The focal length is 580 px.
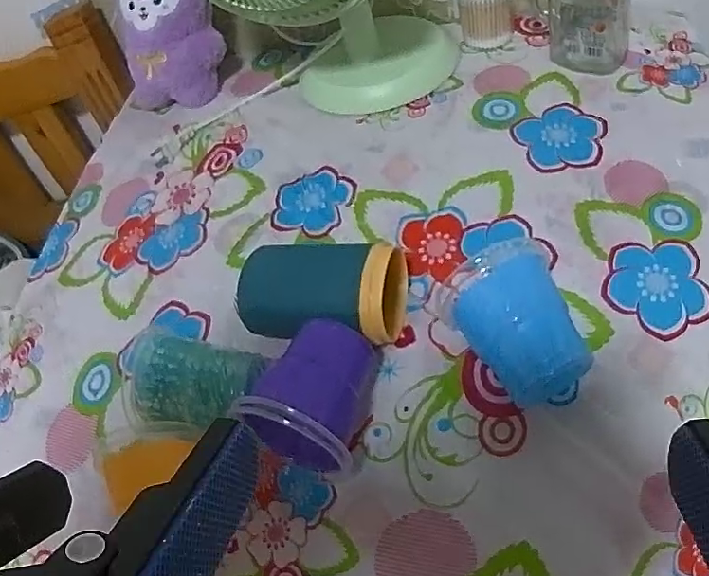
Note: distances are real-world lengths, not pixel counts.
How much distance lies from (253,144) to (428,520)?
41.0cm

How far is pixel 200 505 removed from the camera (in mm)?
95

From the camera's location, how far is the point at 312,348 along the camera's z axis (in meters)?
0.342

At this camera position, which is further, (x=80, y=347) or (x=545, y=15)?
(x=545, y=15)

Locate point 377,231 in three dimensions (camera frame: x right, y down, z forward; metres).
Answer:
(0.018, -0.045, 0.462)

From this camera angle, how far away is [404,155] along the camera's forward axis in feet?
1.671

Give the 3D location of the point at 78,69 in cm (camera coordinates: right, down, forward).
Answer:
(-39.1, -28.8, 69.8)

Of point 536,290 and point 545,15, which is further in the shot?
point 545,15

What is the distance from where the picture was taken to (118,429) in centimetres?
41.6

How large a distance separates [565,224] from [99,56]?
62.4cm

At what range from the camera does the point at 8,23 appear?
0.693 meters

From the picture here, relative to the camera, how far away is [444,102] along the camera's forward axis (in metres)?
0.542

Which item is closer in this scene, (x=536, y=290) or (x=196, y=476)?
(x=196, y=476)

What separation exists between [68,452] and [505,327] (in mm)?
348

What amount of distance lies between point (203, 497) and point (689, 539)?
287 millimetres

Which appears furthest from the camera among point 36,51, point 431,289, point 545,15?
point 36,51

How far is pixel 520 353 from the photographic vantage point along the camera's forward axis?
31.4 cm

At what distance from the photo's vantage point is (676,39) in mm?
528

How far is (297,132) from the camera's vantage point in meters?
0.572

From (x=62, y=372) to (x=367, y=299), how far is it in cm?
29.7

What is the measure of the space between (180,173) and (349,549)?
41.7 cm

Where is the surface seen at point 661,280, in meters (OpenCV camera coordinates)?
(0.212, -0.004, 0.366)

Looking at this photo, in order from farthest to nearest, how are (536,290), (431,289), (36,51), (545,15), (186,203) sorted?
(36,51)
(545,15)
(186,203)
(431,289)
(536,290)
